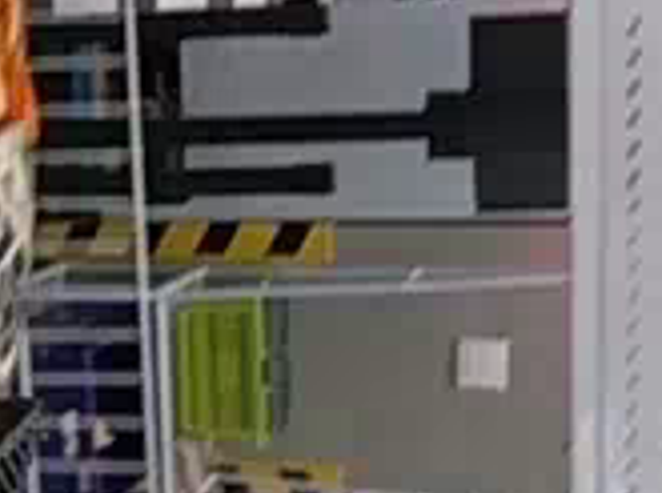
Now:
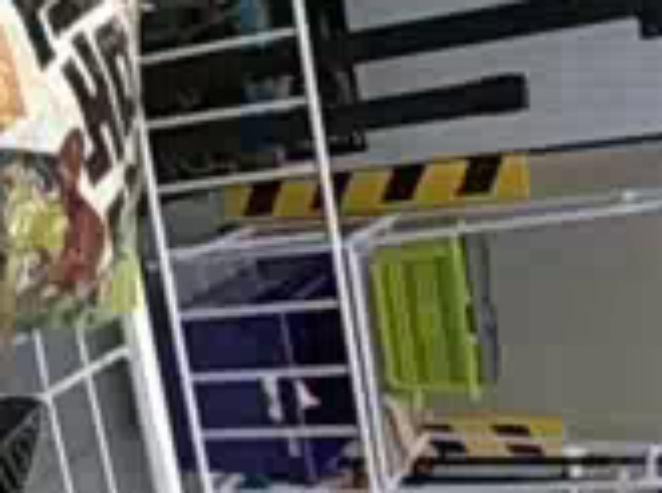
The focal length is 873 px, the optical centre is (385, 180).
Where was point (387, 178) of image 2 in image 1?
[203, 231]
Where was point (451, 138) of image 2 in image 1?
[264, 207]
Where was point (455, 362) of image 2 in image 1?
[247, 410]
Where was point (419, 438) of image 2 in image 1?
[207, 479]
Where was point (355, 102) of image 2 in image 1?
[180, 167]
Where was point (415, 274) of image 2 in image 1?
[218, 327]
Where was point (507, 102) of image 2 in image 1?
[317, 185]
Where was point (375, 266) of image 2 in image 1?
[181, 316]
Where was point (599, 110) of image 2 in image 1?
[401, 193]
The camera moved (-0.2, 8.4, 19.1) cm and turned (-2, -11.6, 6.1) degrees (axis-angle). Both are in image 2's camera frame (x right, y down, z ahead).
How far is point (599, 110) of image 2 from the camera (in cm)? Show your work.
Same point in image 1: (401, 193)
Lens distortion: small
Without the rotation = (401, 193) rotated by (2, 11.6, -6.1) degrees = (580, 151)
Parallax in y = 151 - 110 = 41 px
Pixels from centre = 151 - 180 = -29 px
Depth = (focal length × move down - pixels from centre × move ahead) / parallax = (873 × 8.4 - (-29) × 19.1) / 41 = (7333.2 - (-553.9)) / 41 = 7887.1 / 41 = 192.4 cm
